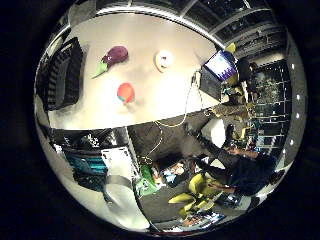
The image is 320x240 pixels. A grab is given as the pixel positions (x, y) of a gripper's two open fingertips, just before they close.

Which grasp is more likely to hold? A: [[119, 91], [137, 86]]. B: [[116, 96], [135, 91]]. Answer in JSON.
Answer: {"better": "B", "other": "finger_hits_object"}

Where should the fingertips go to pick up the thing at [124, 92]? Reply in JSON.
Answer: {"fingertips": [[116, 95], [134, 89]]}

